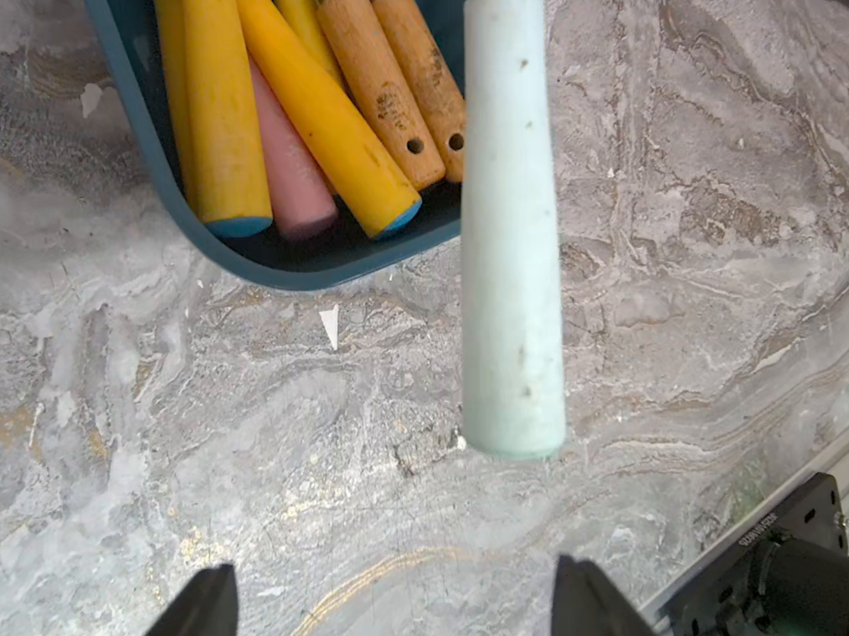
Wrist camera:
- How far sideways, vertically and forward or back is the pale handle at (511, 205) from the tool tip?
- 0.02 m right, 0.04 m up, 0.05 m forward
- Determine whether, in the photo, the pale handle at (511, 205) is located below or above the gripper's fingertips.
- above
